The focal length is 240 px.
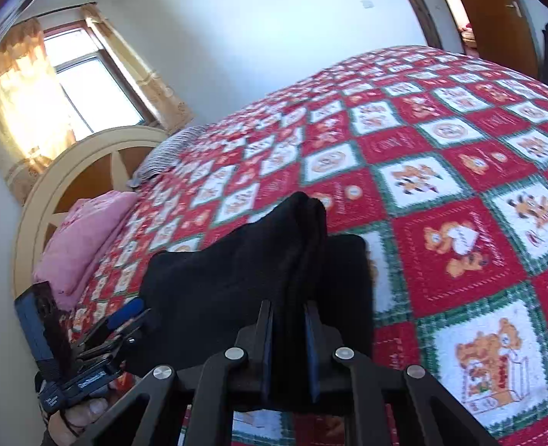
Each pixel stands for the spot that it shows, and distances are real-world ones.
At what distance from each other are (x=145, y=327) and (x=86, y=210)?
3.011 feet

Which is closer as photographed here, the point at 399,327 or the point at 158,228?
the point at 399,327

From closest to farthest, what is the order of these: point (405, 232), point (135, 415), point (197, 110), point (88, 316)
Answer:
point (135, 415), point (405, 232), point (88, 316), point (197, 110)

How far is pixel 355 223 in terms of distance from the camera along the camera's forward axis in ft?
0.72

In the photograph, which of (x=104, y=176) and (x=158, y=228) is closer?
(x=158, y=228)

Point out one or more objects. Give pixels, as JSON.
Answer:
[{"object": "pink blanket", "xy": [79, 243]}]

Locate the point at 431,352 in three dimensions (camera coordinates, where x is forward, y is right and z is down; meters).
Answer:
(0.108, 0.100, 0.080)

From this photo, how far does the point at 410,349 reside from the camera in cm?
11.8

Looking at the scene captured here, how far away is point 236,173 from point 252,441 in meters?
0.48

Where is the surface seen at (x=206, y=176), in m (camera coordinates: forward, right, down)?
(0.605, -0.179, -0.127)

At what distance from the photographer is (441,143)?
0.24 m

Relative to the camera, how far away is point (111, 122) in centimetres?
141.8

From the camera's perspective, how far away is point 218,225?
374mm

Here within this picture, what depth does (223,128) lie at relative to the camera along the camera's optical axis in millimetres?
1090

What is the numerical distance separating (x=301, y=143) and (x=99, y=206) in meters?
0.86

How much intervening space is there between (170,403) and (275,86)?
248.1cm

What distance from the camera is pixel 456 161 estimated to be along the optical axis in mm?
203

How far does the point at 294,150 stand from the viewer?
1.433 feet
